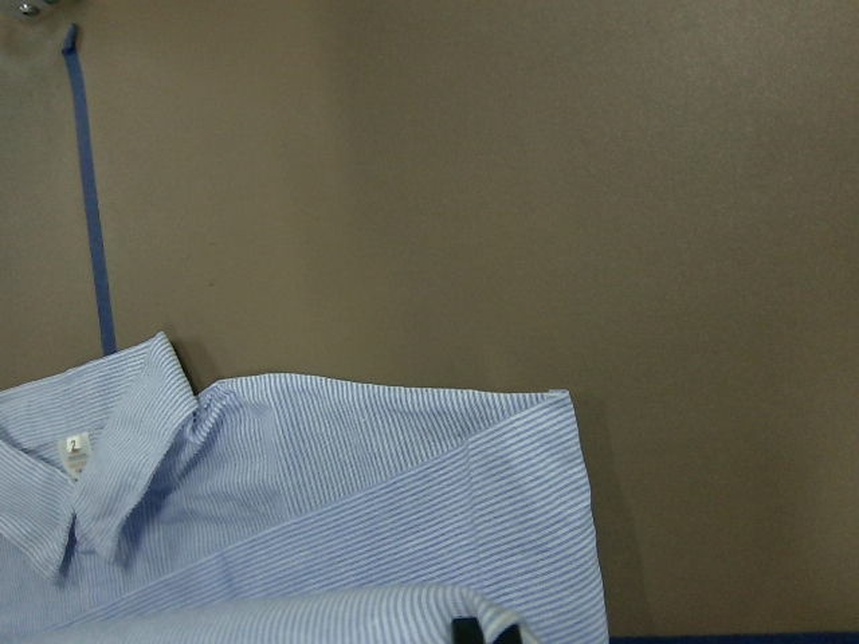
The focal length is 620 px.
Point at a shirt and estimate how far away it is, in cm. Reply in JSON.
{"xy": [275, 486], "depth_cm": 29.4}
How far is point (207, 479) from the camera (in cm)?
31.1
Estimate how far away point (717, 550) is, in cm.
23.2
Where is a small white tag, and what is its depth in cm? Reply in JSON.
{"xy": [75, 450], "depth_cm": 34.3}
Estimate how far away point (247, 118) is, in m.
0.315
